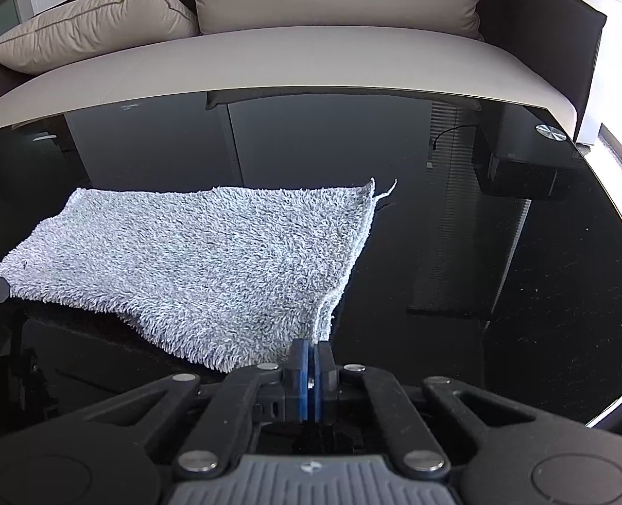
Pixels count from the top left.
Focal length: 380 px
- What's the z-distance of the point at 90,344 from the camera? No need to be exact.
- 0.21 metres.
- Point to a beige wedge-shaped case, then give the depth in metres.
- Not in the image.
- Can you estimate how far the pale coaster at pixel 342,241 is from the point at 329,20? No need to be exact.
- Can't see any pale coaster.
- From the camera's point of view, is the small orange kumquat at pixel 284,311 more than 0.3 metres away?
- Not in frame.
